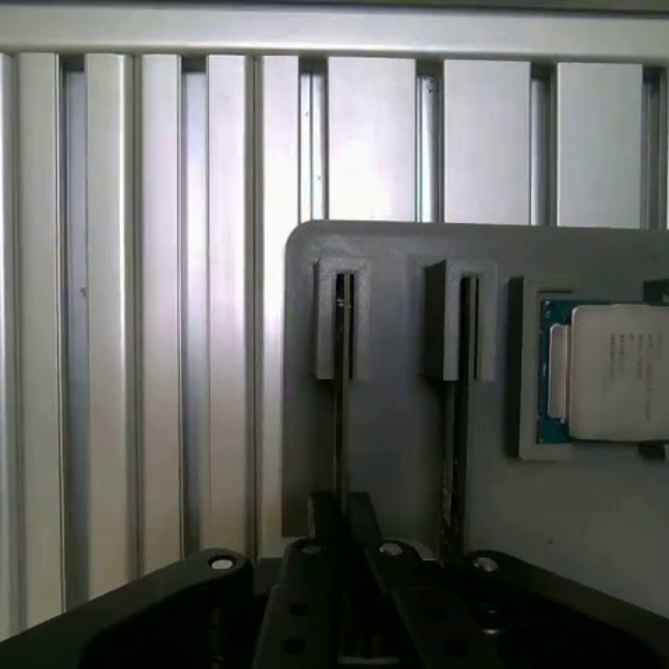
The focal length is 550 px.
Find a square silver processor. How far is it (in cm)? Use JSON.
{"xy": [629, 372], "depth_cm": 16.9}
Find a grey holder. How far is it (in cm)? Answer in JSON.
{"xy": [403, 460], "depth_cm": 18.1}
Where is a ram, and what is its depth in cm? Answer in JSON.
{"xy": [342, 404], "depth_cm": 17.0}
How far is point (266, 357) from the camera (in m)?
0.184
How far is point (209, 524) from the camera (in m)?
0.186
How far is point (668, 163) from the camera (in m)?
0.189
